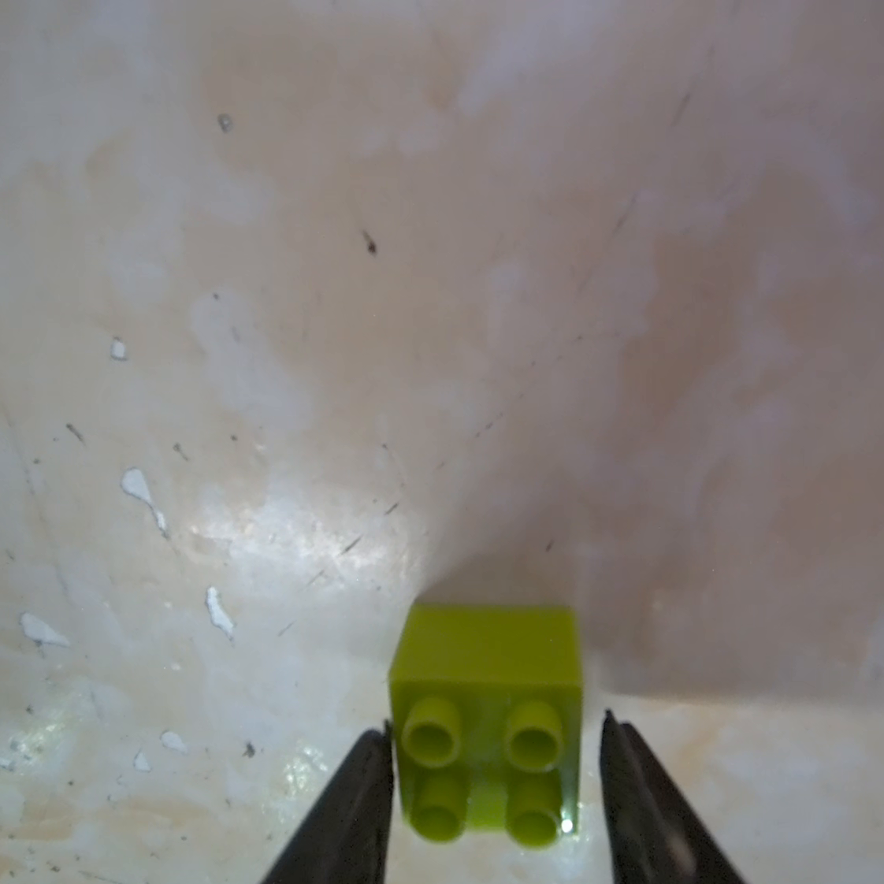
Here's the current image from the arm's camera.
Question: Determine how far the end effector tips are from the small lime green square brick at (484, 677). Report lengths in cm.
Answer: About 2.0 centimeters.

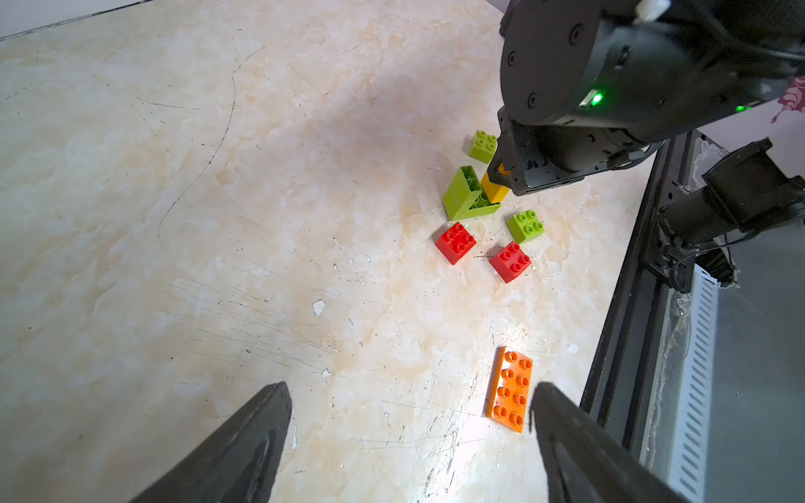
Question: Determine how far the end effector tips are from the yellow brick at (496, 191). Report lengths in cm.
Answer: About 26.4 centimeters.

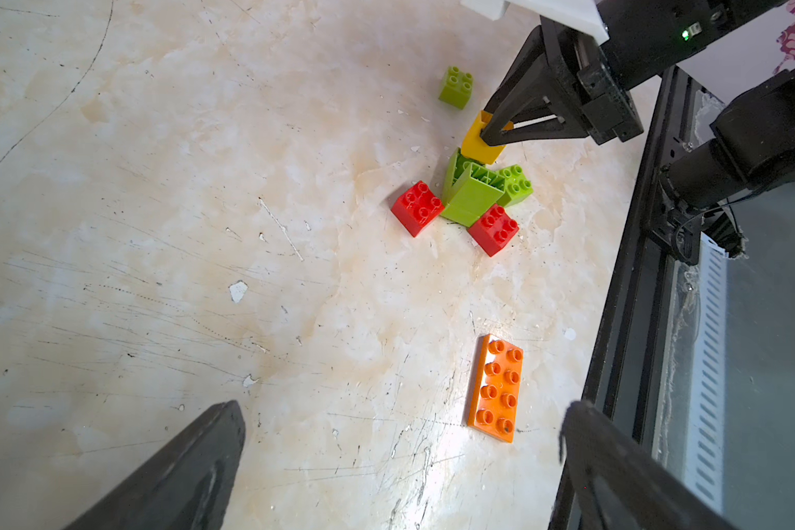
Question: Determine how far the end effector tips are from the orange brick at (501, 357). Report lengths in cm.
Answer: About 19.5 centimeters.

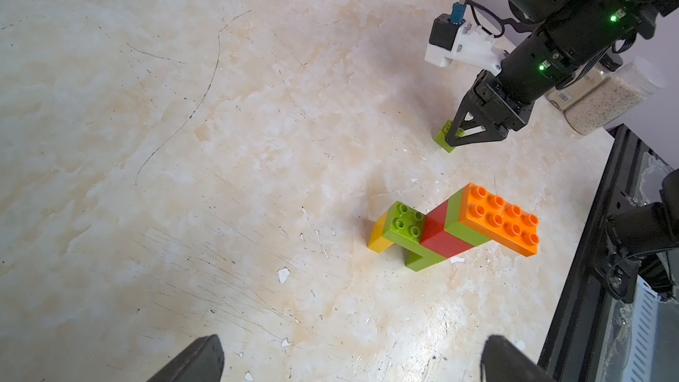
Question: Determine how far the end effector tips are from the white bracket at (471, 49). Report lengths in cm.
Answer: About 34.8 centimeters.

